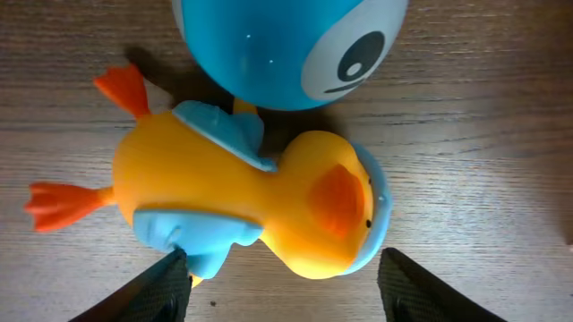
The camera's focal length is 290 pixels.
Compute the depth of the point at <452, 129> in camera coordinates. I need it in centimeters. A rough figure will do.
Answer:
13 centimeters
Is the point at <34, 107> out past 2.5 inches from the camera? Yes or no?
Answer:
yes
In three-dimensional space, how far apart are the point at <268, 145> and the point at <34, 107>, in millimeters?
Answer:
103 millimeters
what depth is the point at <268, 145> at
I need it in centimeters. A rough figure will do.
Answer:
13 centimeters
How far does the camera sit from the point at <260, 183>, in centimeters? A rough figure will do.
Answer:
9 centimeters
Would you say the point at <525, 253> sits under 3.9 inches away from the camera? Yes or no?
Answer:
no
